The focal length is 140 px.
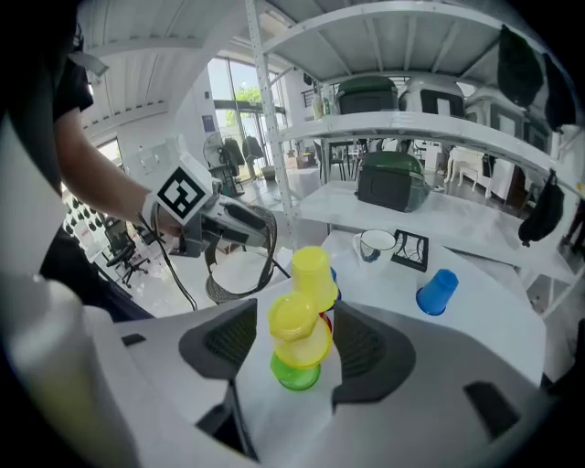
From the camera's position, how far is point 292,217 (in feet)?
2.407

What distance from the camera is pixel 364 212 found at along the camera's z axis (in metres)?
0.566

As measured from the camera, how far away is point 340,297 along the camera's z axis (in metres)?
0.271

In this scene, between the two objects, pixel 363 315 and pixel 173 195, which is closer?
pixel 363 315

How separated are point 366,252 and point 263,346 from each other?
0.277 metres

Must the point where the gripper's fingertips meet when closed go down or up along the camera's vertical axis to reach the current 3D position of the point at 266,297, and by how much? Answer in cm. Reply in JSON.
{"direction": "down", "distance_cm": 9.7}

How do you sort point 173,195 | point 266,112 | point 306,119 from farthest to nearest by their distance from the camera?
point 306,119 → point 266,112 → point 173,195

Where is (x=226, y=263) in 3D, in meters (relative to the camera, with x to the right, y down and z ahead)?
(-0.463, 0.195, 0.847)

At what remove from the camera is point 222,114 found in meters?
2.996

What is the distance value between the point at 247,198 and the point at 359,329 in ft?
9.777

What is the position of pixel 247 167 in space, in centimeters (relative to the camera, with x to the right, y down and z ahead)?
(-153.5, -209.5, 395.0)

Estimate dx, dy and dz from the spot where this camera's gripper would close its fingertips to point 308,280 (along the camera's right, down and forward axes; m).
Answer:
(0.022, 0.003, 0.056)

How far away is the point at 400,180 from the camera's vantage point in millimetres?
462

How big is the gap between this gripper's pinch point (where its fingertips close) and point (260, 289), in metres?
0.583

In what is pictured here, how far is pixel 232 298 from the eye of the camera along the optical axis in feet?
2.021

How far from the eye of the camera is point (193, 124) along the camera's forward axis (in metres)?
2.333

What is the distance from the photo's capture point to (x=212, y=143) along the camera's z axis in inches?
111.13

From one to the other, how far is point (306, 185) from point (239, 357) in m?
3.122

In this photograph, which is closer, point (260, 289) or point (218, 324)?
point (218, 324)

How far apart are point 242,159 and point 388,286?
4.215 metres

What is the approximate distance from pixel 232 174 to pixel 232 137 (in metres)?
1.219

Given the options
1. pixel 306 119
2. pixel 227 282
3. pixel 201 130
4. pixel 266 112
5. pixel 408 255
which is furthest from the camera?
pixel 306 119

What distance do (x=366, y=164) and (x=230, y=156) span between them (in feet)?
11.899

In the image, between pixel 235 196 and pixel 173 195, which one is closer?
pixel 173 195

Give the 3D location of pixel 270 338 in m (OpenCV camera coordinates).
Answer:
(-0.050, 0.200, 0.226)

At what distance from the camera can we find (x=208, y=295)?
2.107 feet

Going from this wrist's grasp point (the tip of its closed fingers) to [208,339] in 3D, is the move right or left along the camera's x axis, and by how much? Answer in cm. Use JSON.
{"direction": "left", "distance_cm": 3.2}
